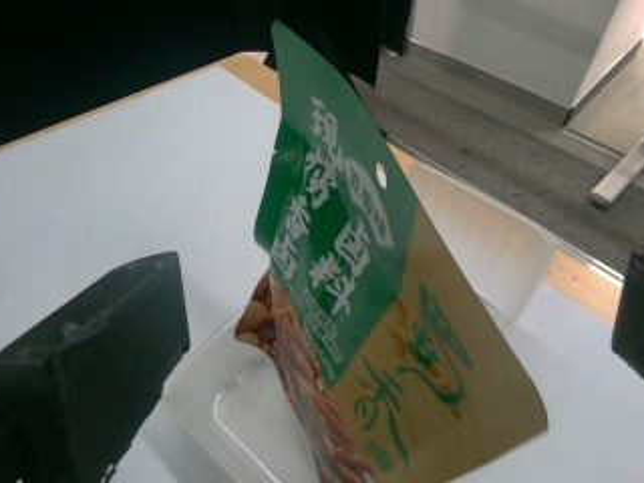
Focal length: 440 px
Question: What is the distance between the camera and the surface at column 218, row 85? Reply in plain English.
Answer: Relative to the camera, the surface at column 218, row 85 sits at a depth of 55.8 cm.

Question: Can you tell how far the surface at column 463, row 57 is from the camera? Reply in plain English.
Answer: The camera is separated from the surface at column 463, row 57 by 167.7 cm.

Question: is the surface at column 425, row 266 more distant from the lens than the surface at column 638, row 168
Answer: no

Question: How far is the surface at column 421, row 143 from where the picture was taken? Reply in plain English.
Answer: The z-distance from the camera to the surface at column 421, row 143 is 149.7 cm.

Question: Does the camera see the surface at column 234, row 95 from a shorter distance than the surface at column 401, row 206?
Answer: no

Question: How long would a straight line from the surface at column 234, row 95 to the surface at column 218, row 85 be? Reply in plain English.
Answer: The 3D distance between the surface at column 234, row 95 and the surface at column 218, row 85 comes to 3.0 cm.

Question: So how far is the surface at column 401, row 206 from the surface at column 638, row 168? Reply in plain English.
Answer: The surface at column 401, row 206 and the surface at column 638, row 168 are 159.0 cm apart.

